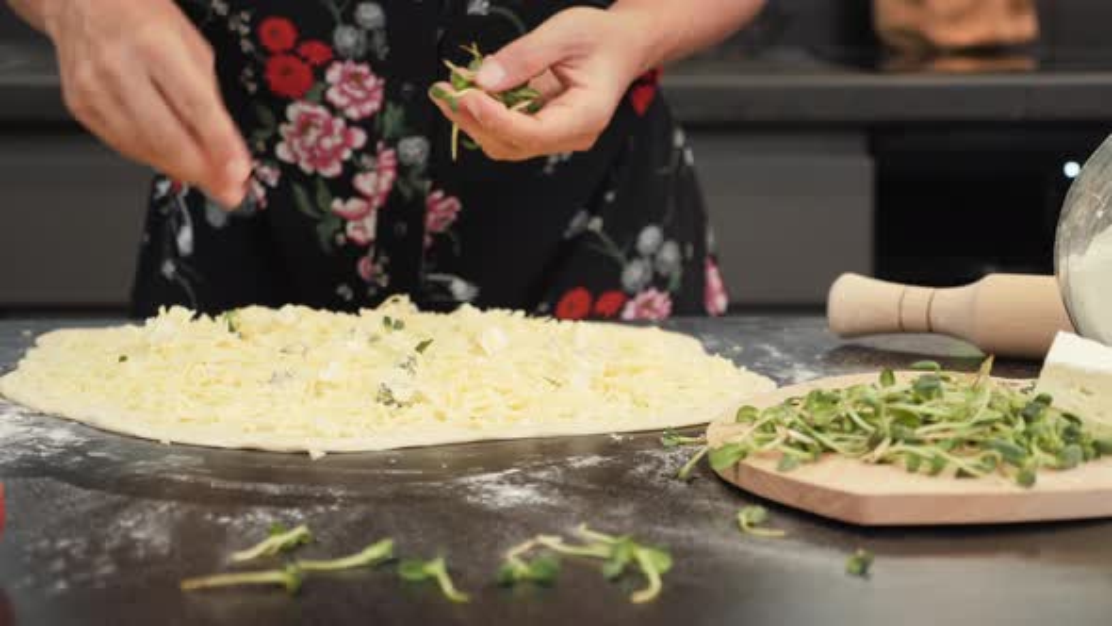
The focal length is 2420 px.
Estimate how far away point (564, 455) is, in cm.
149.3
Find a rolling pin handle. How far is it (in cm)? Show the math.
Location: (877, 306)
Edges: (828, 304), (930, 310)
Span in the image = sqrt((930 - 828)**2 + (310 - 304)**2) = 102 px
Physical span ~ 7.5 cm
Depth = focal length * physical span / span in the image = 2420 * 7.5 / 102 = 177.9 cm
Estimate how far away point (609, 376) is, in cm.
163.9
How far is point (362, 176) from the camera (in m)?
1.957
